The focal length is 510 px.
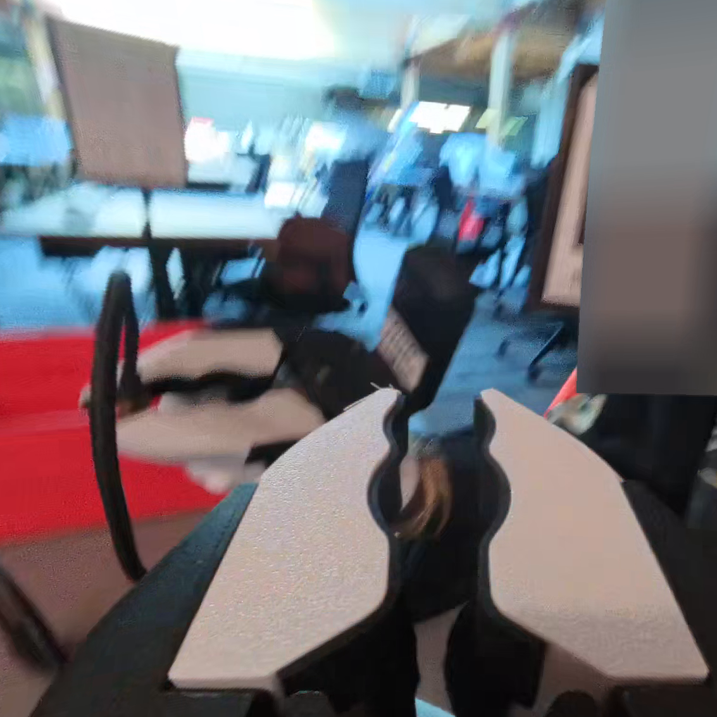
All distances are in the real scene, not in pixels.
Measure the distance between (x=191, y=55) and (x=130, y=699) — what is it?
19.130 ft

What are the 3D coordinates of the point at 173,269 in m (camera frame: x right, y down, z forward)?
(-0.923, -0.423, 2.988)

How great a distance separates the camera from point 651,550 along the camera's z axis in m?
0.069

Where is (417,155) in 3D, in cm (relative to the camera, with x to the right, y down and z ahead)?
(61.1, -182.0, 501.9)

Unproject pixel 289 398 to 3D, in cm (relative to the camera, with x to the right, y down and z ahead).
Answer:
(-3.0, 2.2, 25.5)

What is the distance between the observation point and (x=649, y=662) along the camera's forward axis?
5.4cm

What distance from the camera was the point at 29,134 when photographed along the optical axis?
531.2 cm

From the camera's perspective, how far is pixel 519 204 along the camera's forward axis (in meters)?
3.780

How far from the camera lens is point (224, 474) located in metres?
0.250

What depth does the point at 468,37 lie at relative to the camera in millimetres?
5281

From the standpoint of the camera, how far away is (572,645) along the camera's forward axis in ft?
0.188

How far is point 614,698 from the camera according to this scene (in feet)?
0.170

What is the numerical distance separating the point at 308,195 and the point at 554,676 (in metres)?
3.925

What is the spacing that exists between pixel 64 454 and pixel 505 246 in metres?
3.781

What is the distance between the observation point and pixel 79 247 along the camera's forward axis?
1.714 m
